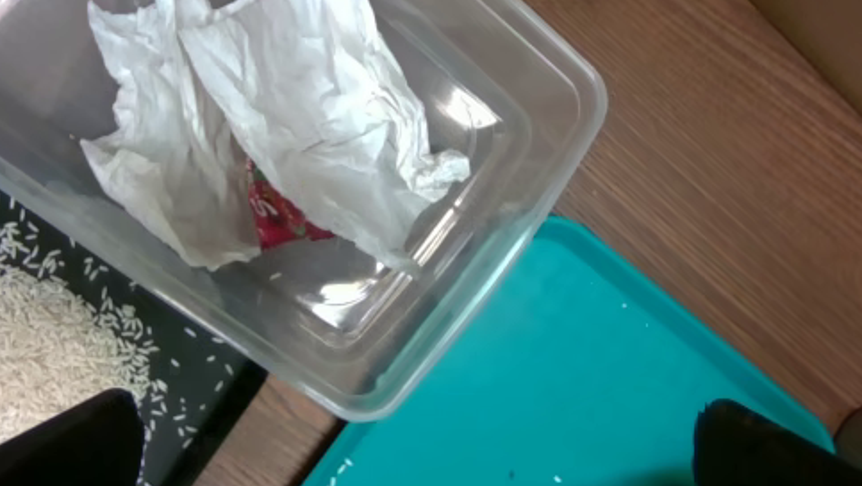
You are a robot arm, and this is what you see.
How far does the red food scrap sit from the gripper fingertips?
196 mm.
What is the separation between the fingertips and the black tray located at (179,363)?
267 mm.
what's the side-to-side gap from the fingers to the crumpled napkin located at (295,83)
Left by 65 mm.
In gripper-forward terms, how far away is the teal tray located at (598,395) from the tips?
211 mm.
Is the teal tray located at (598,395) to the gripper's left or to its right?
Right.
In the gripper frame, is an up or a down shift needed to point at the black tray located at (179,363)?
Down.
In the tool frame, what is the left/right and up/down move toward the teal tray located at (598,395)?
Right by 112 mm, then down by 192 mm.
